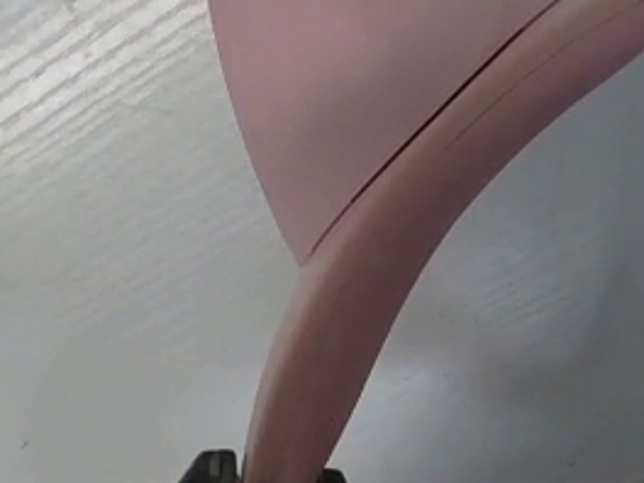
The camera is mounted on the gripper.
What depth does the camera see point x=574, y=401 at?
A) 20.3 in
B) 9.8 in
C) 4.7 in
B
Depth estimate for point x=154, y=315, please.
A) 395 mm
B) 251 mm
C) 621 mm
B
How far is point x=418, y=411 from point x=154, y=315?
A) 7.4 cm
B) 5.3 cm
A
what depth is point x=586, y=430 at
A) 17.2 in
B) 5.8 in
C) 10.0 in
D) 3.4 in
C
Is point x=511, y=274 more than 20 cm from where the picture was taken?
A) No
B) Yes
B
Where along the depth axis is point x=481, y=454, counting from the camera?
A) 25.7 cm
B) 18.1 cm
A
